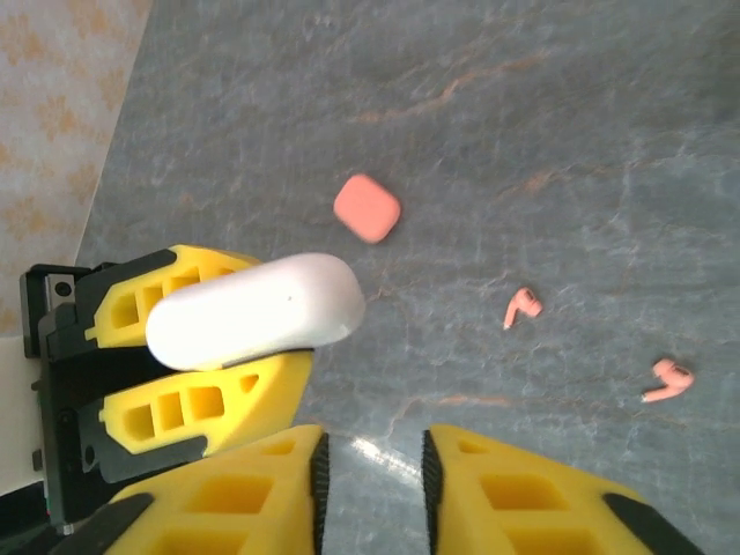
From the image, the width of the white charging case located at column 302, row 301 is estimated at 23 millimeters.
Measured along its longest side, the white charging case located at column 302, row 301 is about 59 millimeters.
The direct distance between the salmon-pink earbud located at column 523, row 301 and the white charging case located at column 302, row 301 works out to 247 millimeters.
The salmon-pink earbud located at column 523, row 301 lies at roughly 326 millimeters from the camera.
